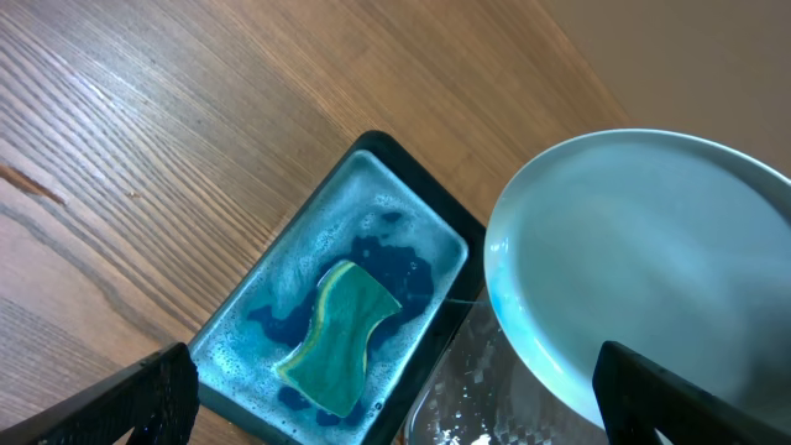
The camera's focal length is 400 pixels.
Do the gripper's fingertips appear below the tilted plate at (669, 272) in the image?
Yes.
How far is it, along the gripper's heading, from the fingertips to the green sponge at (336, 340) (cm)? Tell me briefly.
Something like 21.1 centimetres.
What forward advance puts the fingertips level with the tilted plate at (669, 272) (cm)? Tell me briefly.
About 10.9 centimetres, forward only.
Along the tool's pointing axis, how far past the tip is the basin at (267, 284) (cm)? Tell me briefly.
21.6 centimetres.
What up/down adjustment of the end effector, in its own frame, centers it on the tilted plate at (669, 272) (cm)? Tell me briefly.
Shift 4.5 centimetres down.
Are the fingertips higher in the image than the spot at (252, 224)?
No.
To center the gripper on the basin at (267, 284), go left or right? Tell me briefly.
Left, no doubt.
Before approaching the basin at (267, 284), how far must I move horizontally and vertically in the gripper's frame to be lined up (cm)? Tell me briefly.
Go 11.1 centimetres left and 12.8 centimetres down.
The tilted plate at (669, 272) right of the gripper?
yes
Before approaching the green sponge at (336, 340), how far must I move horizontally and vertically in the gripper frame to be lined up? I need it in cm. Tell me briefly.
Move 5.4 centimetres left and 18.5 centimetres down.
